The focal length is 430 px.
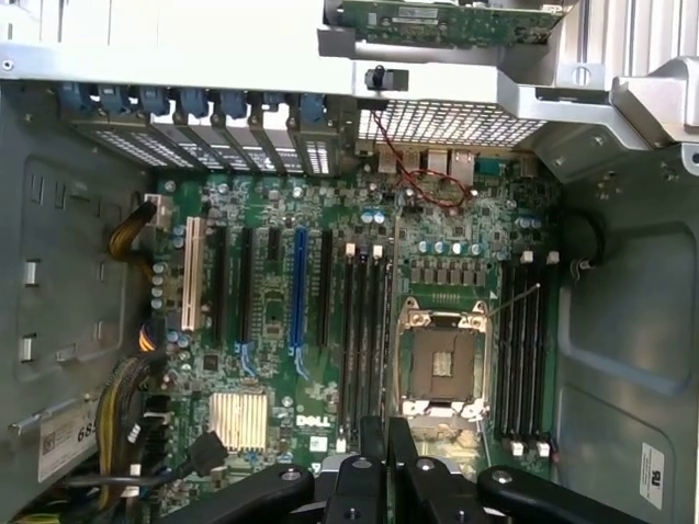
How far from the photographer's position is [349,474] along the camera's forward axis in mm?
97

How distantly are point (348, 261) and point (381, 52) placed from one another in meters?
0.18

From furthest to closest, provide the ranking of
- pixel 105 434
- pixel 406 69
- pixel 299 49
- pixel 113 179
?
pixel 299 49
pixel 113 179
pixel 105 434
pixel 406 69

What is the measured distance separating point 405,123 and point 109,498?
29.8cm

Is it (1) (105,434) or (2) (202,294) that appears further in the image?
(2) (202,294)

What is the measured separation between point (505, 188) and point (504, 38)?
0.11 m

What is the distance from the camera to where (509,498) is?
8.6cm

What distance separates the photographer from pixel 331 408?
1.114 feet

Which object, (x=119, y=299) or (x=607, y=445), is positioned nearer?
(x=607, y=445)

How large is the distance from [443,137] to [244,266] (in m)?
0.17

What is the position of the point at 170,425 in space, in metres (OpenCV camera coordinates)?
(-0.141, 0.129, 0.337)

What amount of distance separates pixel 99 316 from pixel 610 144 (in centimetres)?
31.9

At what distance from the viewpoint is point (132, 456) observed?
0.29 m

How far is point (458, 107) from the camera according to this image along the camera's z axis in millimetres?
244

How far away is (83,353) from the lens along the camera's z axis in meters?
0.27

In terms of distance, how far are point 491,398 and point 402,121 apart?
0.741 feet

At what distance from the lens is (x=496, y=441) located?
0.34 m

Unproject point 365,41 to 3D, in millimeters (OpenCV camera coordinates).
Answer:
(13, -178, 347)

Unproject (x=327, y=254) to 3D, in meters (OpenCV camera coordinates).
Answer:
(-0.017, -0.005, 0.334)

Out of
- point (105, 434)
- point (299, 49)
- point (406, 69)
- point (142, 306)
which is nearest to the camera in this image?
point (406, 69)

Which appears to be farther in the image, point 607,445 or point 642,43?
point 642,43

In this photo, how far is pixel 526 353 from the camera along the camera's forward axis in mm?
342

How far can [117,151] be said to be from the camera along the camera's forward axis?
28.7 cm
